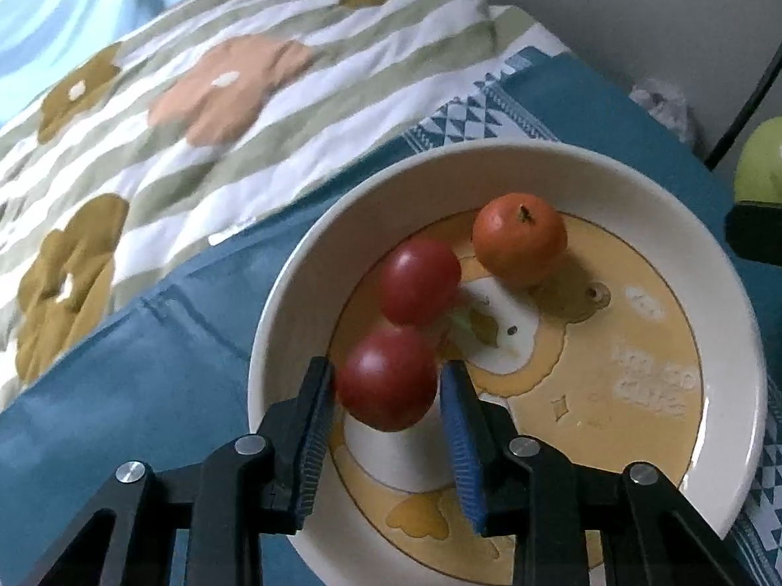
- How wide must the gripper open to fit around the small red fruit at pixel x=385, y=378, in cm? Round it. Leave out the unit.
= 3
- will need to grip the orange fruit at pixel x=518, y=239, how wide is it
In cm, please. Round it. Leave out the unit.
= 4
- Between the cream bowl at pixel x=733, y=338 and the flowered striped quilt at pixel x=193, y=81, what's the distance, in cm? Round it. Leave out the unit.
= 75
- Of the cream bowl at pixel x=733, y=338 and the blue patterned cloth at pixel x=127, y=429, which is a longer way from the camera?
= blue patterned cloth
